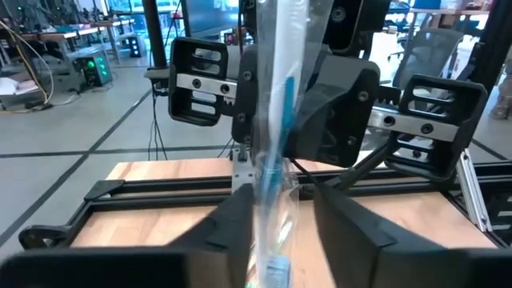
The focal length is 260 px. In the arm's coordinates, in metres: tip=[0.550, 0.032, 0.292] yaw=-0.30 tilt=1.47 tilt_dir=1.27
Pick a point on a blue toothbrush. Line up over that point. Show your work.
Blue toothbrush: pixel (274, 120)
Spot straight below the gripper: (282, 191)
Offset right in the picture: about -0.002 m
Offset up in the picture: about 0.004 m
Picture right, in the arm's axes = (cos(yaw), sin(yaw)) = (cos(-0.30), sin(-0.30)) = (0.955, -0.296)
Picture up, in the arm's axes = (-sin(yaw), cos(yaw)) = (0.296, 0.955)
Move = offset right * picture right + offset up * picture up = -0.002 * (0.955, -0.296) + 0.004 * (0.296, 0.955) = (-0.001, 0.004) m
Target = tip + move = (0.550, 0.032) + (-0.001, 0.004) = (0.549, 0.036) m
Length of the move = sqrt((-0.001)^2 + 0.004^2) = 0.004 m
Lined up before moving (within 0.02 m)? 0.004 < 0.02, so yes
